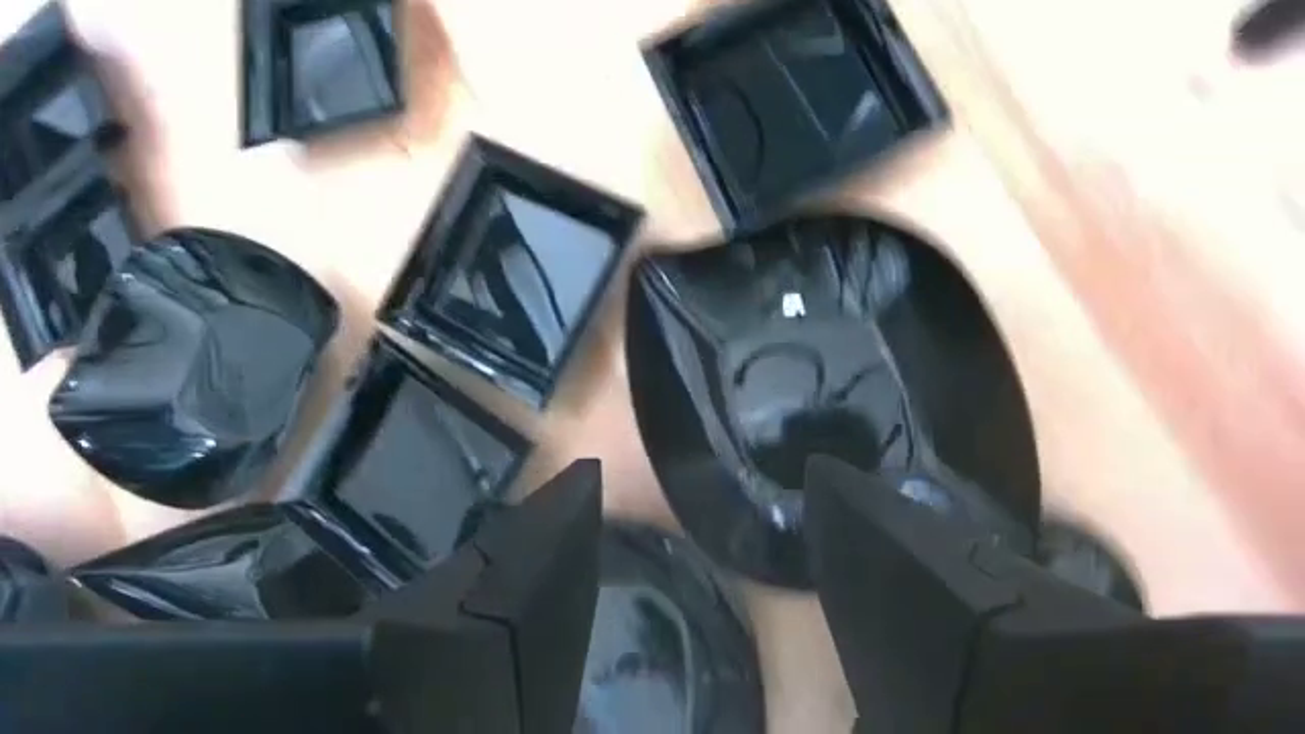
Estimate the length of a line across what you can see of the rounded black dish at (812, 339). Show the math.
Physical span ≈ 8.6 cm
Edge pixels: (641, 429), (1014, 371)
Span in pixels = √((1014 − 641)² + (429 − 371)²) = 377 px
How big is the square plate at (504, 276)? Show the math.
Physical span ≈ 6.3 cm
Edge pixels: (458, 363), (558, 172)
Span in pixels = √((558 − 458)² + (363 − 172)²) = 216 px
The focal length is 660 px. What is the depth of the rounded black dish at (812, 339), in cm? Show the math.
Depth = focal length × physical span ÷ span in pixels = 660 × 8.6 ÷ 377 = 15.1 cm
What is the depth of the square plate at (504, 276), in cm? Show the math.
Depth = focal length × physical span ÷ span in pixels = 660 × 6.3 ÷ 216 = 19.2 cm
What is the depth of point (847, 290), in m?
0.159
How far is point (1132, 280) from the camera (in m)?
0.161
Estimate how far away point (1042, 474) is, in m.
0.160
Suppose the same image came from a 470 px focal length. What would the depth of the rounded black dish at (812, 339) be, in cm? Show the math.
Depth = focal length × physical span ÷ span in pixels = 470 × 8.6 ÷ 377 = 10.7 cm
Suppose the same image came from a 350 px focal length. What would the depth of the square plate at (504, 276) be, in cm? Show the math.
Depth = focal length × physical span ÷ span in pixels = 350 × 6.3 ÷ 216 = 10.2 cm
